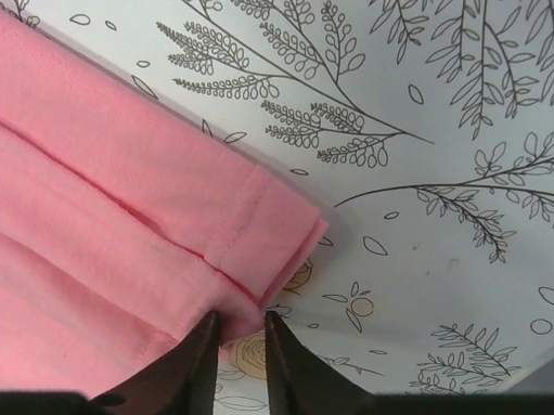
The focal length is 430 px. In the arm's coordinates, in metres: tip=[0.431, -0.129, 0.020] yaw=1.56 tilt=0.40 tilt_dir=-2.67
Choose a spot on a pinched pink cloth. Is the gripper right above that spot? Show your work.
Pinched pink cloth: pixel (76, 225)
Where the gripper would land: (240, 318)
Error right in the picture ≈ -0.057 m
Error up in the picture ≈ 0.030 m
Picture right, in the arm's axes = (cos(yaw), sin(yaw)) = (cos(1.56), sin(1.56)) = (0.011, 1.000)
Picture up, in the arm's axes = (-sin(yaw), cos(yaw)) = (-1.000, 0.011)
Move = error right · picture right + error up · picture up = -0.057 · (0.011, 1.000) + 0.030 · (-1.000, 0.011) = (-0.031, -0.057) m
Goal = tip + move = (0.431, -0.129) + (-0.031, -0.057) = (0.400, -0.186) m
Distance to move = √((-0.031)² + (-0.057)²) = 0.065 m
Lined up (within 0.02 m)? 0.065 ≥ 0.02, so no
